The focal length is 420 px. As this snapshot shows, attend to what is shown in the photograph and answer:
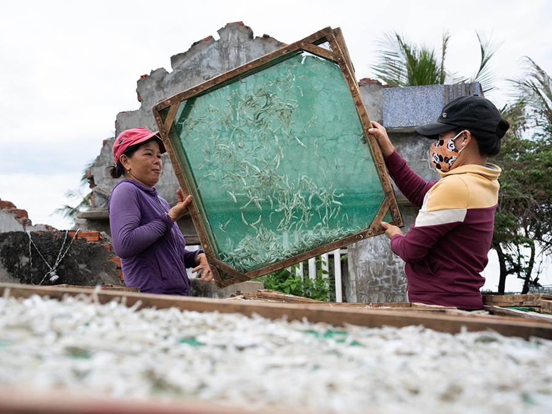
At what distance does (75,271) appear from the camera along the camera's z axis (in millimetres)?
4460

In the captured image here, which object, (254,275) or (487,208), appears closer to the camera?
(487,208)

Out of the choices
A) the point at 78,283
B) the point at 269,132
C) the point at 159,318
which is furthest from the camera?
the point at 78,283

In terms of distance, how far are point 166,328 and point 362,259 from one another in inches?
239

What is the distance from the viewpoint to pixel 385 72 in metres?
9.84

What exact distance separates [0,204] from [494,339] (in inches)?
362

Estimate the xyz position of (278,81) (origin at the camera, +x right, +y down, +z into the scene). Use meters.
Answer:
(0.01, -0.64, 2.14)

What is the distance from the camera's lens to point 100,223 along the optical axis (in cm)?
750

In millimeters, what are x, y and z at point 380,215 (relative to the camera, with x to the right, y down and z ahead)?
(522, 40, 2137)

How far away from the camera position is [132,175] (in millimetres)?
2324

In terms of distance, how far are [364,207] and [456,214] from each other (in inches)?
19.1

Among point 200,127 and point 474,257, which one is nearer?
point 474,257

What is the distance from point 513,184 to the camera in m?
8.31

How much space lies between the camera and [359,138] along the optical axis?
2.13 meters

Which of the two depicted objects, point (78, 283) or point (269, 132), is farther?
point (78, 283)

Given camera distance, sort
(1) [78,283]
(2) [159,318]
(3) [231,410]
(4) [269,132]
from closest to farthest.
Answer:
(3) [231,410] < (2) [159,318] < (4) [269,132] < (1) [78,283]

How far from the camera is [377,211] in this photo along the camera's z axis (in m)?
2.16

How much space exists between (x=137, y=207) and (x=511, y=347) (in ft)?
5.73

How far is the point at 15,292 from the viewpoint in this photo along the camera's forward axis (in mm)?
1126

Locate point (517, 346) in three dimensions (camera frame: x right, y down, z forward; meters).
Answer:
(0.54, 0.31, 0.95)

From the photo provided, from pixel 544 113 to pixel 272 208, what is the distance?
10.1 metres

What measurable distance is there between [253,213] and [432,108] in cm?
567

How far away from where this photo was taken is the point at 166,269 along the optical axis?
85.3 inches
